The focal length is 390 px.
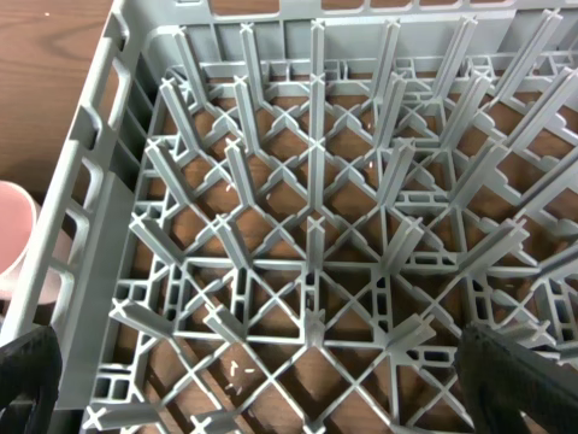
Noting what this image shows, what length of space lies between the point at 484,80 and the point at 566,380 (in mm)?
231

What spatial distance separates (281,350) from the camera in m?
0.269

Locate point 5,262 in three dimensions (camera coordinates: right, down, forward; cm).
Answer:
(-17.4, 2.8, 22.5)

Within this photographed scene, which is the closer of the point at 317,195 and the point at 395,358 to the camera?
the point at 395,358

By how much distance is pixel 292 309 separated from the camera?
27.6cm

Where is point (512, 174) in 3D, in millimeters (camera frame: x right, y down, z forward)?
(175, -34, 320)

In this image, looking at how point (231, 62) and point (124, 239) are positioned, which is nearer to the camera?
point (124, 239)

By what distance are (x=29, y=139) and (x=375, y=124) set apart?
0.336 meters

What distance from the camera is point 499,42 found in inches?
13.72

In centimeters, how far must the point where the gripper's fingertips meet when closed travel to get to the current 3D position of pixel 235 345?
18.9

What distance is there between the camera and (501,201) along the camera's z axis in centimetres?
31.1

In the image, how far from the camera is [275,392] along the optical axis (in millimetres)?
261

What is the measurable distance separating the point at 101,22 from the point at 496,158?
1.452ft

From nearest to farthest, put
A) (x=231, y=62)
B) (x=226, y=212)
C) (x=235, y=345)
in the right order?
(x=235, y=345)
(x=226, y=212)
(x=231, y=62)

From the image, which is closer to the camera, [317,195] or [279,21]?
[317,195]

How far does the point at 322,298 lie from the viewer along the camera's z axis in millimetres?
282

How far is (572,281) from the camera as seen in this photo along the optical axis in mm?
281

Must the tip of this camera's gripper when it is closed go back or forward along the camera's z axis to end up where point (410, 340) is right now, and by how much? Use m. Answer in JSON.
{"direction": "forward", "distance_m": 0.124}

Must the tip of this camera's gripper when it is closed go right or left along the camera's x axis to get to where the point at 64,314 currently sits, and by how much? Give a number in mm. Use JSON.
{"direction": "left", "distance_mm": 132}

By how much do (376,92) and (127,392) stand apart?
311 millimetres

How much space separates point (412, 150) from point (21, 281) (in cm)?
23.5

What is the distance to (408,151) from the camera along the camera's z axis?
0.240 metres

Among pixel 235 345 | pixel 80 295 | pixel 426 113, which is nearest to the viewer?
pixel 80 295

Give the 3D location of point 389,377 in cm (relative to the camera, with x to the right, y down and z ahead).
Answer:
(6.4, 10.4, 25.7)

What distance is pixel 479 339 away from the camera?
0.089 metres

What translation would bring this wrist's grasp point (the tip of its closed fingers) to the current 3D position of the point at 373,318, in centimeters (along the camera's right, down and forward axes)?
(6.5, 3.5, 17.5)

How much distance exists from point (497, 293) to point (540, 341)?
0.276ft
